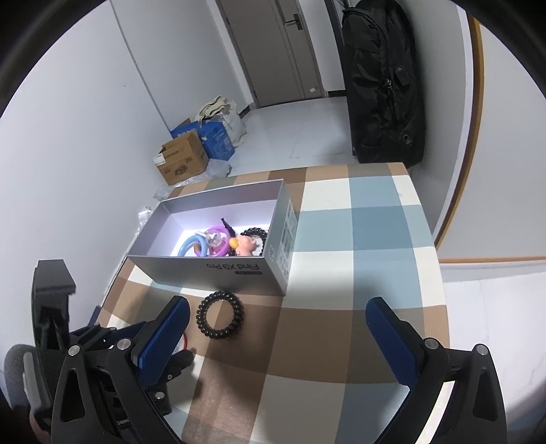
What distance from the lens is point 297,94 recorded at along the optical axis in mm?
2027

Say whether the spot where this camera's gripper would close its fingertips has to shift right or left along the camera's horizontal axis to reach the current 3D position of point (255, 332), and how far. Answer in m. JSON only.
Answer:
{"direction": "left", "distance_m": 0.022}

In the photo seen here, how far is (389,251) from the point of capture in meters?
0.186

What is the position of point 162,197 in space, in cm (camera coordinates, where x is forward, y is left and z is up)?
(110.0, 69.2, 23.3)

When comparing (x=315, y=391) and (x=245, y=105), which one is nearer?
(x=315, y=391)

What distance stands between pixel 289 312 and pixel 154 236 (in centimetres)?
20.0

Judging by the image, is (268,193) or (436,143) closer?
(268,193)

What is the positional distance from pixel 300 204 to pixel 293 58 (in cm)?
235.4

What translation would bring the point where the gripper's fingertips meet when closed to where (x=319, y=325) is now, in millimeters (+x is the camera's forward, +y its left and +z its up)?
(33, -33, -37)

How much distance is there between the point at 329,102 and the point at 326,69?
0.437 meters

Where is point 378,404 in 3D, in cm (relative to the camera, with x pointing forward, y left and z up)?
(10.4, -7.3, -12.2)

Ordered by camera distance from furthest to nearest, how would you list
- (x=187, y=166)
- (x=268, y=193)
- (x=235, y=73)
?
(x=235, y=73), (x=187, y=166), (x=268, y=193)

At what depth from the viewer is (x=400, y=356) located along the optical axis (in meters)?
0.064

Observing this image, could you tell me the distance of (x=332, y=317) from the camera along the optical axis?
0.536ft

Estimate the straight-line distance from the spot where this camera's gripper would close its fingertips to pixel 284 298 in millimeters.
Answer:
63

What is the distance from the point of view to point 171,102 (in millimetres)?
1123

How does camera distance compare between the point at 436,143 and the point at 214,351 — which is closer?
the point at 214,351

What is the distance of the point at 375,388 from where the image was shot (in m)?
0.113

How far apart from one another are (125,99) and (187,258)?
50.26 inches

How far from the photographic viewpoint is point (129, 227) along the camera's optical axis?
3.066ft

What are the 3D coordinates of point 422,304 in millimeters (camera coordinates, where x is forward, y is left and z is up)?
(142, -123, -58)

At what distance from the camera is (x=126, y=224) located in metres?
0.919

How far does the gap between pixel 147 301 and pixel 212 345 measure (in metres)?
0.125

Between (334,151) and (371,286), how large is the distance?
112.9cm

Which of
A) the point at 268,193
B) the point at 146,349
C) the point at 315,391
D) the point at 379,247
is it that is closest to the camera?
the point at 146,349

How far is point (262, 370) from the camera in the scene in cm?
14.8

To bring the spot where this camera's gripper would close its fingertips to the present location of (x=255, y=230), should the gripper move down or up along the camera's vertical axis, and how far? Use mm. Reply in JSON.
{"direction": "up", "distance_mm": 44}
